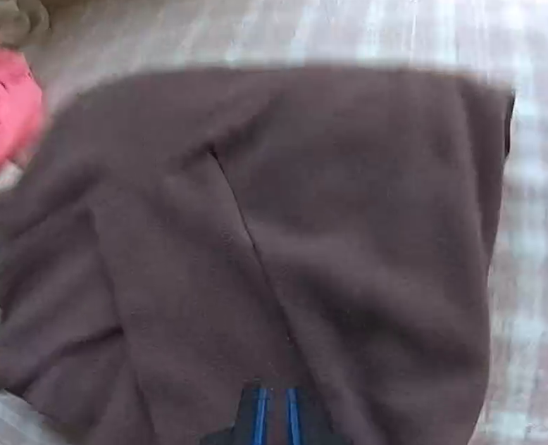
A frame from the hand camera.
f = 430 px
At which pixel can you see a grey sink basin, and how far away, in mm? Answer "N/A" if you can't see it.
N/A

Judging from the image, how far is the brown fleece garment at [310, 209] from pixel [192, 153]? (in mm)
Answer "N/A" if you can't see it.
68

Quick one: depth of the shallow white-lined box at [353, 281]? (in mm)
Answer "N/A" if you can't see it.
N/A

